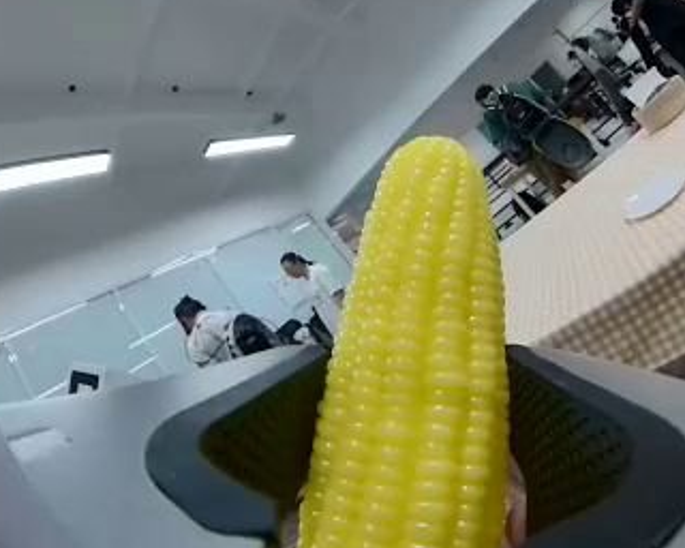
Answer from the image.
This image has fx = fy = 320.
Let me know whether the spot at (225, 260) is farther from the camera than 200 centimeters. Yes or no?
Yes.
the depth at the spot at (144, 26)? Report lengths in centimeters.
Its depth is about 212.4 centimeters.
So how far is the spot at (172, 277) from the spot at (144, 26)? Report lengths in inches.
94.1 inches or so.
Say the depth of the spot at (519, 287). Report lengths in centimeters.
It's roughly 71.4 centimeters from the lens.
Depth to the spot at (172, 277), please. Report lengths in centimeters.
It's 338.6 centimeters away.
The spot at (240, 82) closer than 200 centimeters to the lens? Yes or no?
No.
